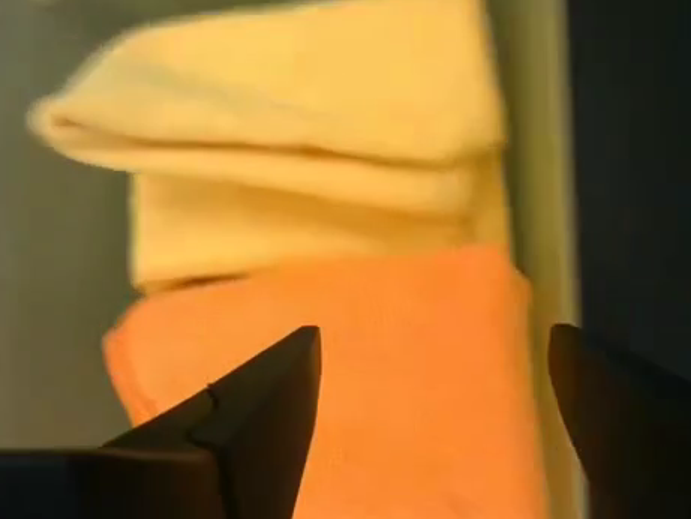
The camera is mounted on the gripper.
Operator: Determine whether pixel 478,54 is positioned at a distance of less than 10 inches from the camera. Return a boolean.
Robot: true
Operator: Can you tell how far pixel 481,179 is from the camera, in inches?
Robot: approximately 6.9 inches
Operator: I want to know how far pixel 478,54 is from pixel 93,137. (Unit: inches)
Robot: approximately 5.6 inches
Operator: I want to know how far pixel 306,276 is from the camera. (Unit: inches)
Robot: approximately 7.1 inches
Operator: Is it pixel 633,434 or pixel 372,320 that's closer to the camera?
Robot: pixel 633,434
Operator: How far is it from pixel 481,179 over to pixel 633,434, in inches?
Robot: approximately 4.7 inches
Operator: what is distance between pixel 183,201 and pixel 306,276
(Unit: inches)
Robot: approximately 2.2 inches
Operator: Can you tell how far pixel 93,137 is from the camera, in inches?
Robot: approximately 7.2 inches
